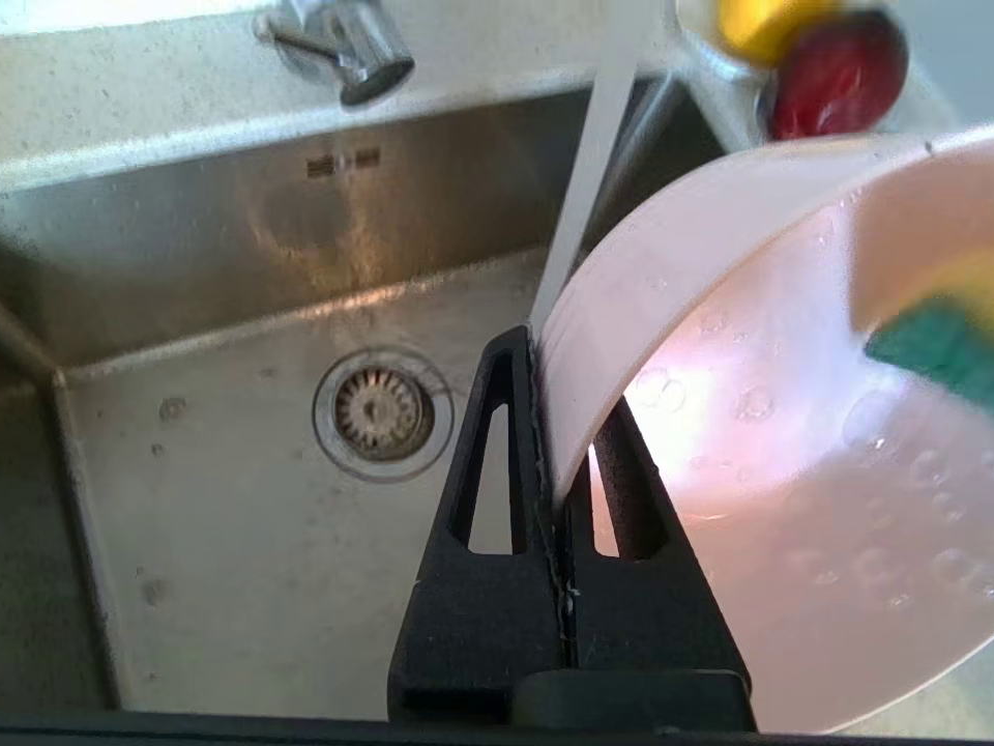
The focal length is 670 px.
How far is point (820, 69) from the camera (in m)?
0.440
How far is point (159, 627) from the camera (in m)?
0.488
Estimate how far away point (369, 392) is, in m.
0.585
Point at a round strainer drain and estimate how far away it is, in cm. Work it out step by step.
Position in the image: (382, 407)
Opposite edges: (383, 348), (383, 481)
Size in the image = 481 - 348 = 133 px
Real size ≈ 11.9 cm
Distance = focal length * real size / size in the image = 670 * 11.9 / 133 = 59.9 cm
